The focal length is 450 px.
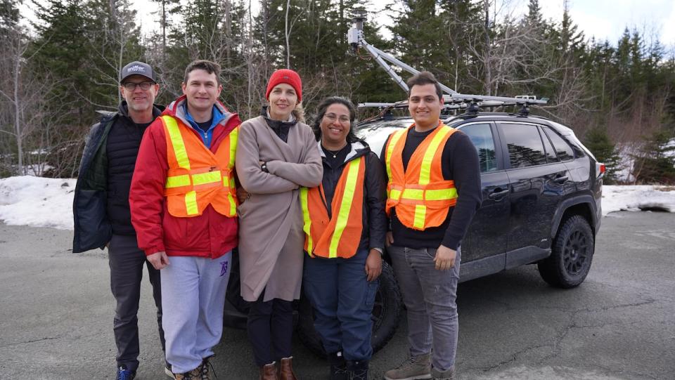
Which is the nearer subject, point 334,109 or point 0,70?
point 334,109

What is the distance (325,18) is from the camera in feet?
74.4

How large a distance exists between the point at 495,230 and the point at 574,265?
164 centimetres

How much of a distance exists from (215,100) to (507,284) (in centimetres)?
384

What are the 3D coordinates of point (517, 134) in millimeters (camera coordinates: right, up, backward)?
(1695, 524, -4219)

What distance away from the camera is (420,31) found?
20938mm

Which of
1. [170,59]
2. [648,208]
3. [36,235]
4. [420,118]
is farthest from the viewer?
[170,59]

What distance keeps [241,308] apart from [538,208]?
2806 mm

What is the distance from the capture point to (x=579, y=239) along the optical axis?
15.5ft

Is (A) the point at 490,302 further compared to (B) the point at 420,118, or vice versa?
(A) the point at 490,302

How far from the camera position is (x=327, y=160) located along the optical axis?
2822 mm

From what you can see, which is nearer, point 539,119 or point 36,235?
point 539,119

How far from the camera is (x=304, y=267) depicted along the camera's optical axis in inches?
112

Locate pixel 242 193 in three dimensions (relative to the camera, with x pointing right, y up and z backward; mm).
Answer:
(-585, -22, -2744)

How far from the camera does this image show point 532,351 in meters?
3.41

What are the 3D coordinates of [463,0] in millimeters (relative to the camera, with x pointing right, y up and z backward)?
(6036, 9131, -21500)

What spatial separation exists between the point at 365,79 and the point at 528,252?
17.7m

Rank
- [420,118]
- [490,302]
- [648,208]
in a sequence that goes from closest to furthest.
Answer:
[420,118]
[490,302]
[648,208]

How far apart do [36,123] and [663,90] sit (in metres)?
43.4

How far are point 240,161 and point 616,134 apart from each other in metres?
29.8

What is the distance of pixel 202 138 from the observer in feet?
8.71

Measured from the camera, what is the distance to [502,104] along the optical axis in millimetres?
4375

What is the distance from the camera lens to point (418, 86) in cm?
275
